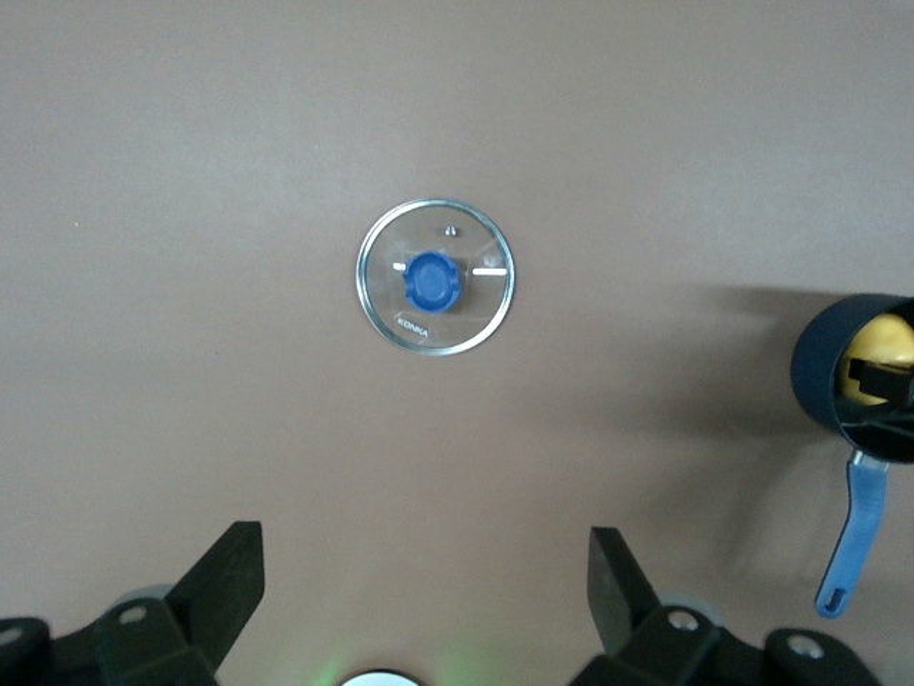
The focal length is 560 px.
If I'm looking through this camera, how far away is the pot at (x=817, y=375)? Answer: Roughly 56.1 cm.
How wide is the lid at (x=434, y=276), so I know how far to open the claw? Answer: Roughly 17.2 cm.
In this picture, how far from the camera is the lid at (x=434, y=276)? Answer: Roughly 55.9 cm.
